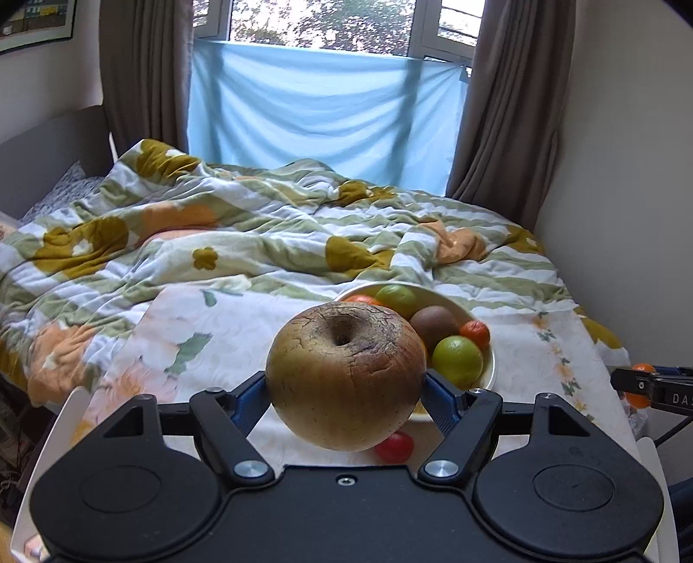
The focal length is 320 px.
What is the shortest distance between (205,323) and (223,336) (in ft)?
0.109

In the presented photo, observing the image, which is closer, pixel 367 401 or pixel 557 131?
pixel 367 401

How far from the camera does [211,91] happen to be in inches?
46.63

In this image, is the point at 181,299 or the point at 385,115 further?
the point at 385,115

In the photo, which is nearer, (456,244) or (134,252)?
(134,252)

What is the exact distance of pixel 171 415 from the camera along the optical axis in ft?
0.277

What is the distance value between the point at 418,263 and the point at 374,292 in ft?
1.330

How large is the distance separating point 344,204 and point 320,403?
3.460 ft

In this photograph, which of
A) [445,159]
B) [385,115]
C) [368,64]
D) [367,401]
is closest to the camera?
[367,401]

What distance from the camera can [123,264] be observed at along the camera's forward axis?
2.339 ft

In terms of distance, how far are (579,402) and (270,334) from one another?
39.4 cm

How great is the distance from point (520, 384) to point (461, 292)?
478 mm

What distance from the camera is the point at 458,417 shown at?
0.095 meters

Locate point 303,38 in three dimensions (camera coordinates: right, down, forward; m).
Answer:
(-0.188, -1.167, 1.064)

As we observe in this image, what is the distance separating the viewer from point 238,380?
303 millimetres

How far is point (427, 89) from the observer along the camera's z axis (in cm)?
118.3

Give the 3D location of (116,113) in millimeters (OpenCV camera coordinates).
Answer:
(-1072, -880, 1021)

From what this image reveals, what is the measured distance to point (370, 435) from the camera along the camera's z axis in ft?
0.373

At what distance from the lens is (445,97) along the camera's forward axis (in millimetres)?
1201

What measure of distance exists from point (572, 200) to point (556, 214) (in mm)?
120

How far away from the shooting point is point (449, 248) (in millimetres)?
888

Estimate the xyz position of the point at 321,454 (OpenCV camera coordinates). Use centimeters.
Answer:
(-2.2, 13.1, 25.6)

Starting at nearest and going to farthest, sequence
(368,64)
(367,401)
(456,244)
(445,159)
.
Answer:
(367,401) < (456,244) < (368,64) < (445,159)
